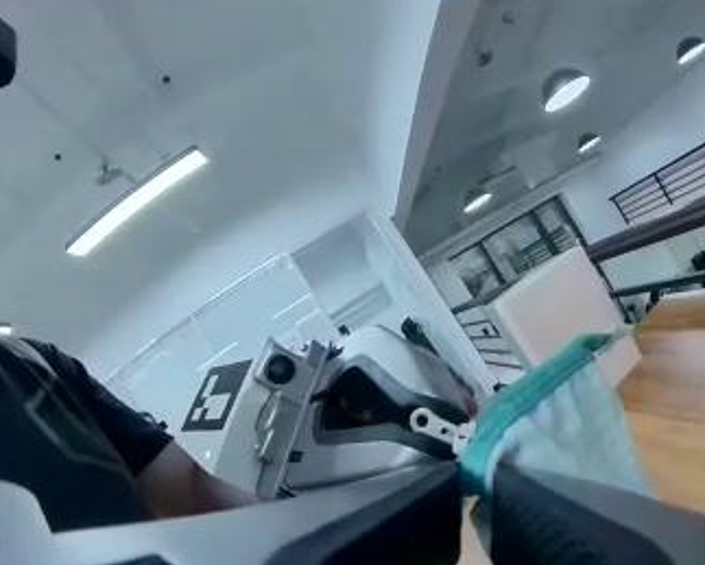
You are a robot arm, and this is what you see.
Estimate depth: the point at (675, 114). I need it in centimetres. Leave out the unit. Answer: 340.7
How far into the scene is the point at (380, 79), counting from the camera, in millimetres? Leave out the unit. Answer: 1983
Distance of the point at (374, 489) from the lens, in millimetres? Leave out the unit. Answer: 82
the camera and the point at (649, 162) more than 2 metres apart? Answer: yes
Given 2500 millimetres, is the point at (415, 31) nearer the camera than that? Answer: yes
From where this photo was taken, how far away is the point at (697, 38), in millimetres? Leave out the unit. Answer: 2215
